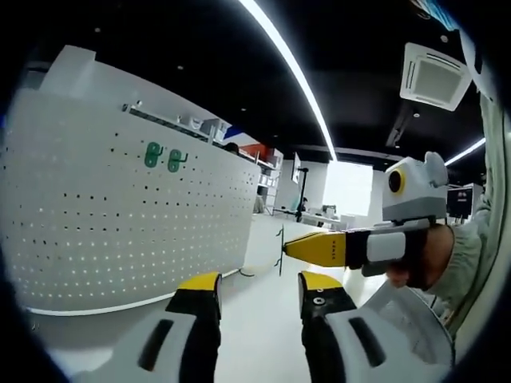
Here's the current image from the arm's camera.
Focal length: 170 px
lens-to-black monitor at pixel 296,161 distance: 217.4 centimeters
